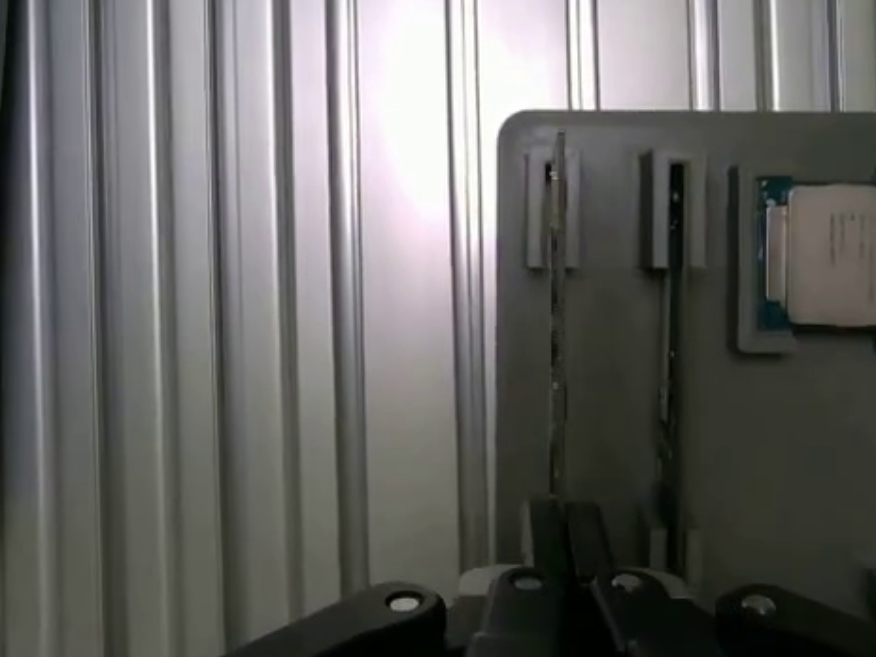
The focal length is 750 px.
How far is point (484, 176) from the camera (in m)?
0.244
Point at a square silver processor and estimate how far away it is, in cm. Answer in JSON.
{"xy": [846, 255], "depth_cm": 22.1}
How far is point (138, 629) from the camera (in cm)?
24.2
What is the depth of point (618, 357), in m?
0.234
